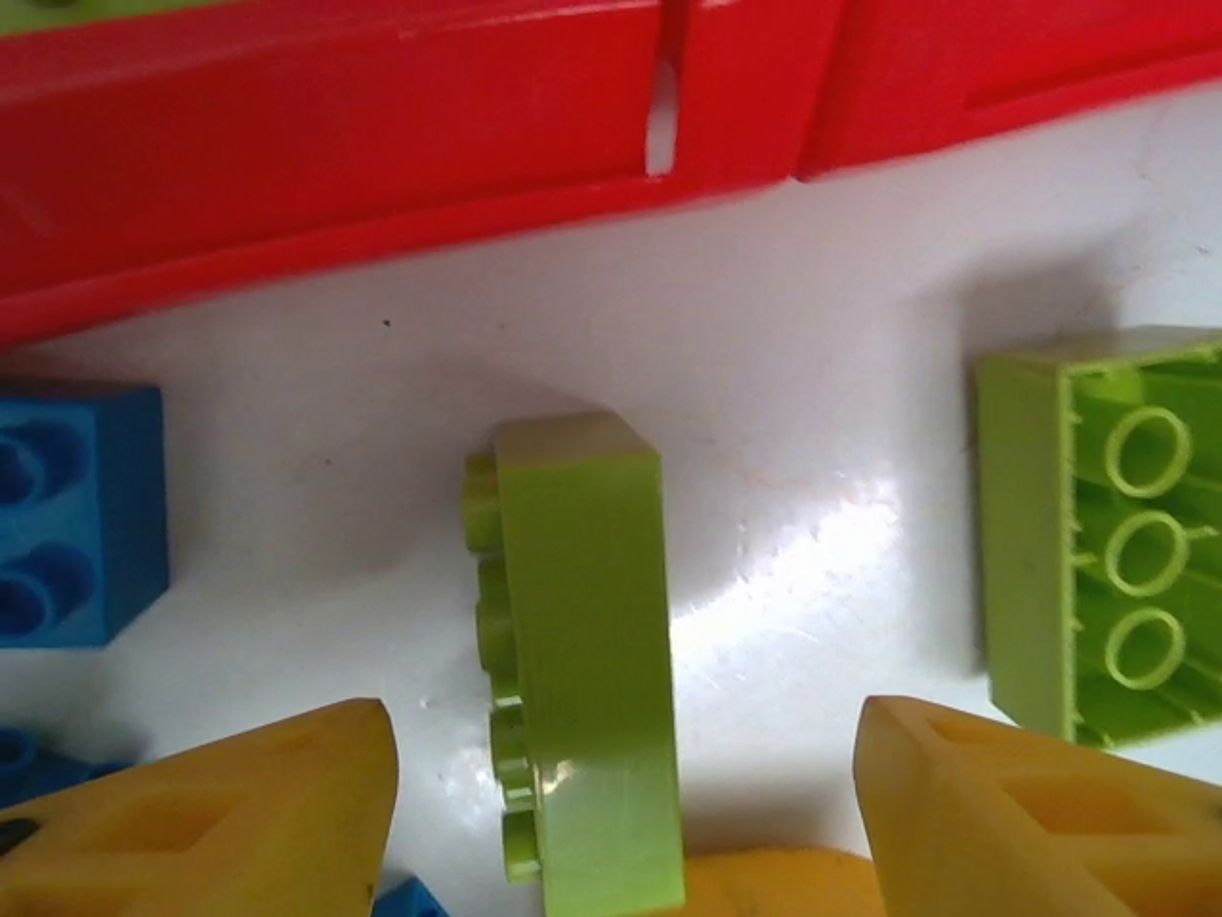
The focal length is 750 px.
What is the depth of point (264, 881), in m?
0.062
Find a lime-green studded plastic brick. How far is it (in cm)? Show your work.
Location: (583, 650)
Edges: (484, 671), (671, 660)
Apparent span = √((671 − 484)² + (671 − 660)²) = 187 px
True span ≈ 2.4 cm
Depth = focal length × true span ÷ apparent span = 750 × 2.4 ÷ 187 = 9.6 cm
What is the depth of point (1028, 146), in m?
0.119
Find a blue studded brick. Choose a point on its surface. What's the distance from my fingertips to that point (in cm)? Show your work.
Where the fingertips would meet: at (624, 737), depth ≈ 9.4 cm
Blue studded brick: at (67, 507), depth ≈ 9.0 cm
Forward = object depth − fingertip depth = 9.0 − 9.4 = -0.4 cm
Right of the fingertips ≈ -6.7 cm
Down from the fingertips ≈ -2.9 cm
Total distance = √(forward² + right² + down²) = √((-0.4)² + (-6.7)² + (-2.9)²) = 7.3 cm
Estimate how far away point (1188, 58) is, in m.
0.085
